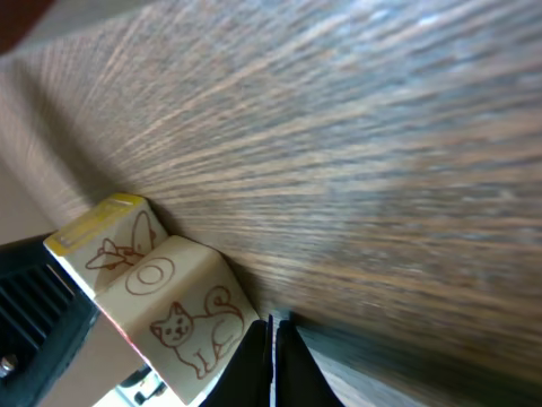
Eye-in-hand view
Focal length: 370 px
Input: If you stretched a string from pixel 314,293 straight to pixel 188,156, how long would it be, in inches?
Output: 1.5
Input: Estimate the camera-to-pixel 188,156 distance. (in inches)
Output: 3.0
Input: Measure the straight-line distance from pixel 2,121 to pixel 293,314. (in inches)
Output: 9.8
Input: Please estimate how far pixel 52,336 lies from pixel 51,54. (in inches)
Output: 4.0
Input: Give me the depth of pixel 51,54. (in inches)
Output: 3.8
